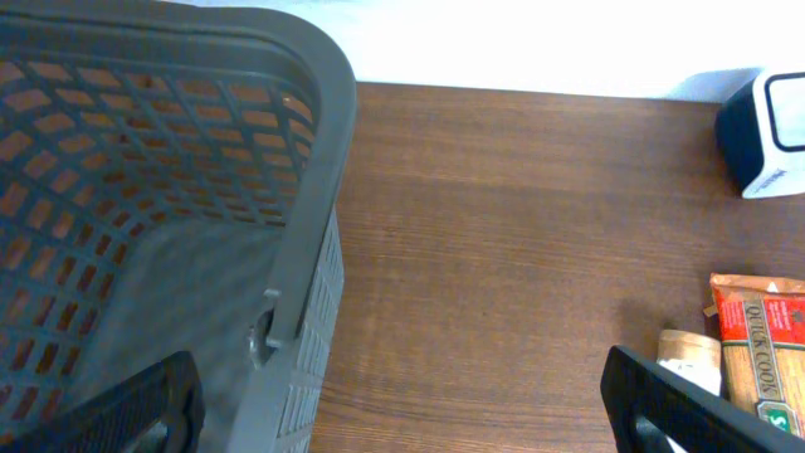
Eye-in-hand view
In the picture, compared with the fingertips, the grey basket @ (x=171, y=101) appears higher.
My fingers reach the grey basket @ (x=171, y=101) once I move 0.158 meters to the left, 0.028 meters up and 0.214 meters forward.
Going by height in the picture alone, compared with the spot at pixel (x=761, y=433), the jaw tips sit higher.
